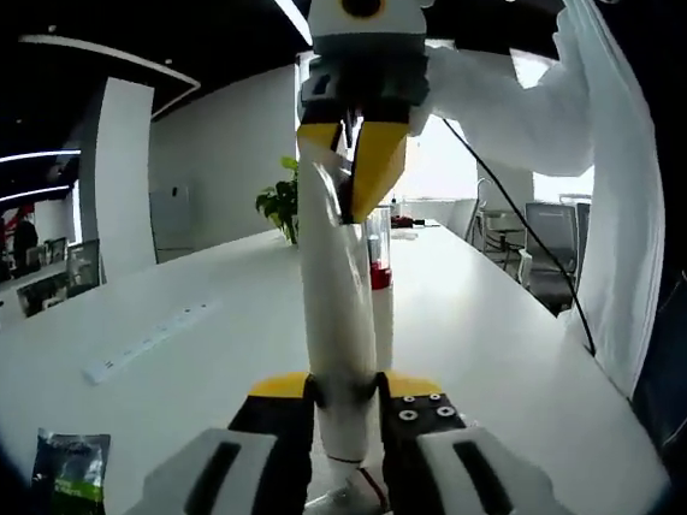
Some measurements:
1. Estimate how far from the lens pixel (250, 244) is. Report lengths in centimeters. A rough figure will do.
112 cm from the camera.
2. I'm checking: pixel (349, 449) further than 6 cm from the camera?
Yes.
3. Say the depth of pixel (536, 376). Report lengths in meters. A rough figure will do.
About 0.18 m from the camera.
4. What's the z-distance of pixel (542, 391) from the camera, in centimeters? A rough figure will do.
About 15 cm from the camera.
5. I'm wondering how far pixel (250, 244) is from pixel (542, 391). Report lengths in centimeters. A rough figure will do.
~116 cm
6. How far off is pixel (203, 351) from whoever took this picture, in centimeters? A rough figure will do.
Approximately 27 cm.
